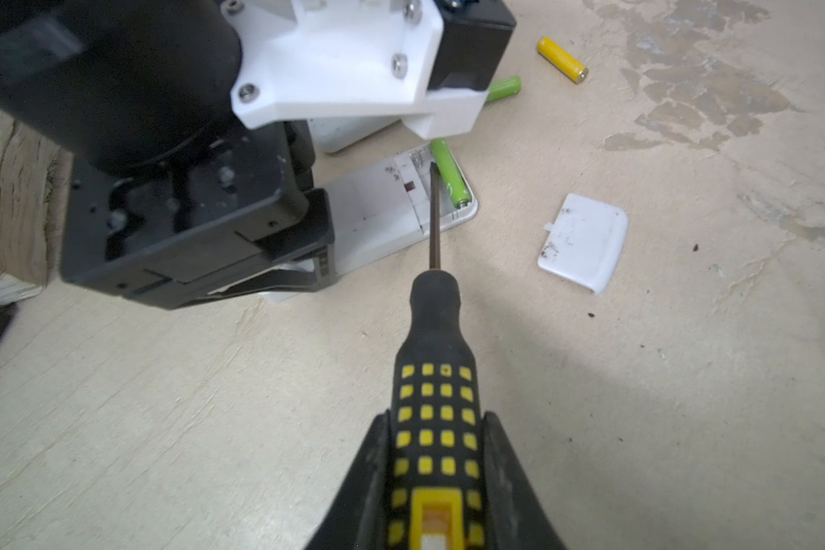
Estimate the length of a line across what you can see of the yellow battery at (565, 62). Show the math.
True span ≈ 4.3 cm
Edges: (538, 41), (585, 78)
Span in pixels = sqrt((585 - 538)^2 + (78 - 41)^2) = 60 px
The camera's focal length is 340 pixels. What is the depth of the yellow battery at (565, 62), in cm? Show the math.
Distance = focal length * true span / span in pixels = 340 * 4.3 / 60 = 24.4 cm
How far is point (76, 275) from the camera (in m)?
0.087
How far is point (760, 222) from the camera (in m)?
0.177
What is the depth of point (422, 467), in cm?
7.0
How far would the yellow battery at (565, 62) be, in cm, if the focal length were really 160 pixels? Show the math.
Distance = focal length * true span / span in pixels = 160 * 4.3 / 60 = 11.5 cm
